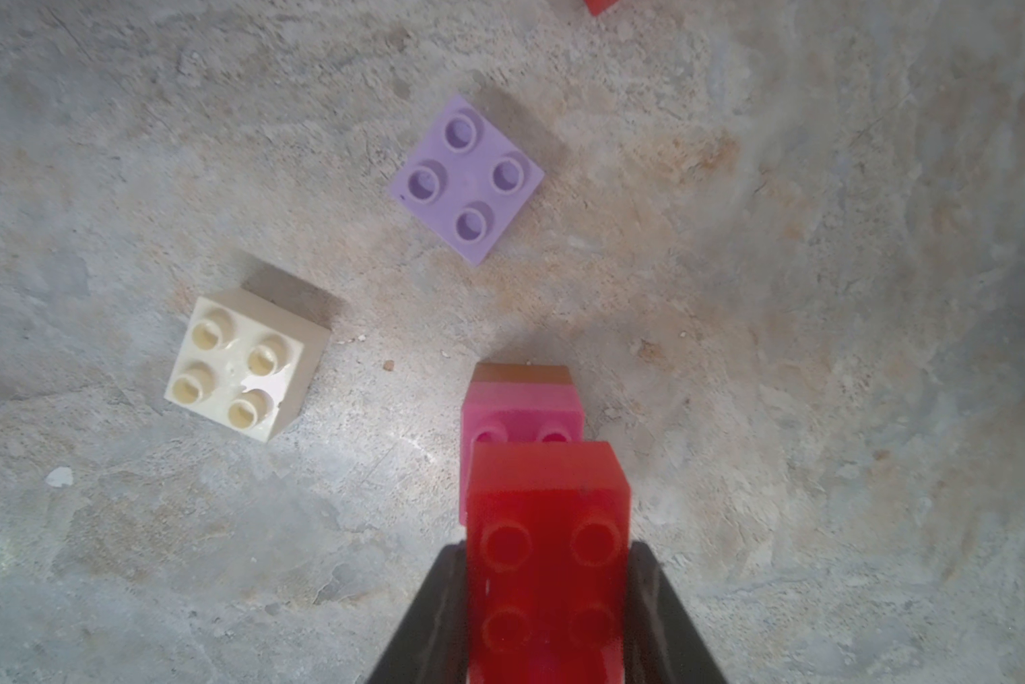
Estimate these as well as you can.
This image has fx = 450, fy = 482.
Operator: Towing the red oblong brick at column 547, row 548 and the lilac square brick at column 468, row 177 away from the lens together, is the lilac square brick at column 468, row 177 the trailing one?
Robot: no
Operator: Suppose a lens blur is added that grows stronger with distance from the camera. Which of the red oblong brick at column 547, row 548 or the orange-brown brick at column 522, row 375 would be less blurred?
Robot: the red oblong brick
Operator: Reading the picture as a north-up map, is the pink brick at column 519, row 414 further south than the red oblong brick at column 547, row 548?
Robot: no
